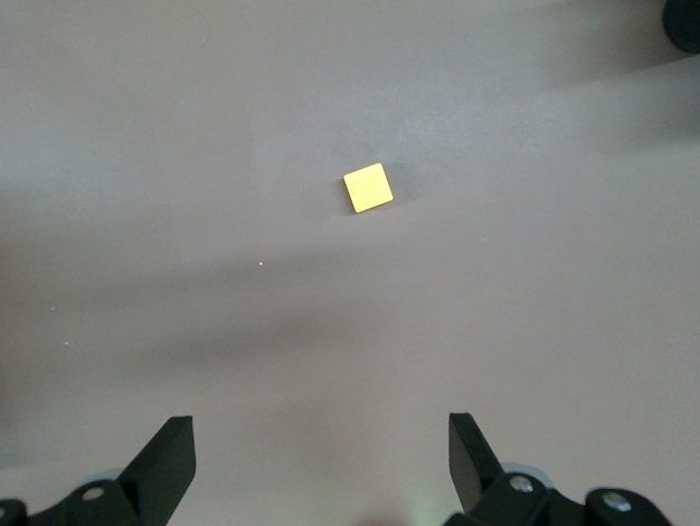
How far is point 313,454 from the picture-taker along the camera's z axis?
652mm

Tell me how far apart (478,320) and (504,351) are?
0.204ft

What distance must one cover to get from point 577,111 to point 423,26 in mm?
226

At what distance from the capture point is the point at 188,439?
144mm

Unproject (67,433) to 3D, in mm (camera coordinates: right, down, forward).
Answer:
(-431, 261, 654)

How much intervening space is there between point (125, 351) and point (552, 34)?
0.721m

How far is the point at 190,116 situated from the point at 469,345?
0.491m

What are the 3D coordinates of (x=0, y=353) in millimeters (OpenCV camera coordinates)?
(-515, 133, 631)

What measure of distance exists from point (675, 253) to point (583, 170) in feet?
0.578

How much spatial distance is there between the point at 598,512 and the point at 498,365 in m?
0.558

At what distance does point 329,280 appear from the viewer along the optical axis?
0.602 m

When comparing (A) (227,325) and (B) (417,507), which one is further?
(B) (417,507)

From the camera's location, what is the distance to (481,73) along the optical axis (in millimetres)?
549

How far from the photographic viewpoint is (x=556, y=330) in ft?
1.998

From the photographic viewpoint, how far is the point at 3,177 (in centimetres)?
58.5

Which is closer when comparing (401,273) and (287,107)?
(287,107)

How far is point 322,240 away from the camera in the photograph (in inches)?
23.32

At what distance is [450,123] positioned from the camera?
561 millimetres

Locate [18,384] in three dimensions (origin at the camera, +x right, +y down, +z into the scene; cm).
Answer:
(-49.6, 18.1, 64.0)

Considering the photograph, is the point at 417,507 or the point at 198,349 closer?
the point at 198,349

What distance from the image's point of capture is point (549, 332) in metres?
0.609
